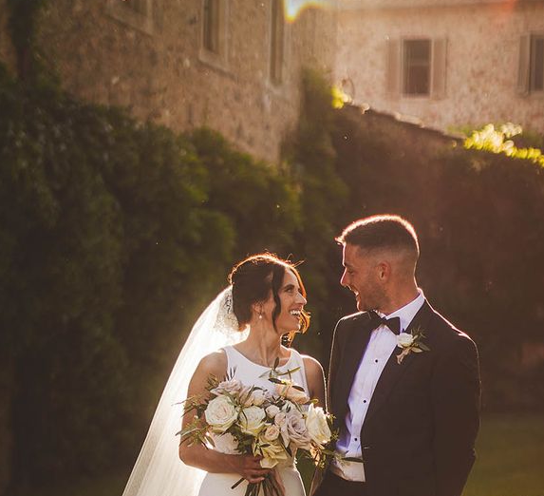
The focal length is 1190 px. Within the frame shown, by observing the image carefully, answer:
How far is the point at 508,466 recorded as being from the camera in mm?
12576

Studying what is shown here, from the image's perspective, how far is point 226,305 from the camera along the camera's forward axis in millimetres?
5793

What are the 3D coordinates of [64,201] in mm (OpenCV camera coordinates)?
(-1616, -358, 9213)

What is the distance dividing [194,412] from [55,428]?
4.89m

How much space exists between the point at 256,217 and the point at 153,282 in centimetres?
274

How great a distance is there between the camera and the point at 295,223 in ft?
46.0

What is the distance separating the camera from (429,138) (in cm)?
1780

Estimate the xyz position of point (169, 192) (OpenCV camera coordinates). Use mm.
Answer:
(-932, -505, 10802)

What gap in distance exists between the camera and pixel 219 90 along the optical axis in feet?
47.0

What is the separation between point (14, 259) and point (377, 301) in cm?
465

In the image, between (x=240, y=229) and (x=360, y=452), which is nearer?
(x=360, y=452)

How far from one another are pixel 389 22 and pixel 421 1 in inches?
39.3

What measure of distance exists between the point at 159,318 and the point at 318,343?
426 centimetres

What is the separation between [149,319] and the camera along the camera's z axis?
1083 cm

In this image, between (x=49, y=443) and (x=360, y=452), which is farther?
(x=49, y=443)

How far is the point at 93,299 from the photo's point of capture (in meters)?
9.54

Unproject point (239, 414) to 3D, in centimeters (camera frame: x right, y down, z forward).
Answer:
(-13, 68, 484)

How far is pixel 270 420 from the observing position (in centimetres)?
485

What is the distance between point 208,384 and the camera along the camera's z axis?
516cm

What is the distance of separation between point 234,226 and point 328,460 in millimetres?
7677

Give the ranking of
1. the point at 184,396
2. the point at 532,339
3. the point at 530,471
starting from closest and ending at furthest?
the point at 184,396, the point at 530,471, the point at 532,339

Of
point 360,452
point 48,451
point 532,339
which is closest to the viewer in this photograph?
point 360,452

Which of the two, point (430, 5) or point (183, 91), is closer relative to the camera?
point (183, 91)
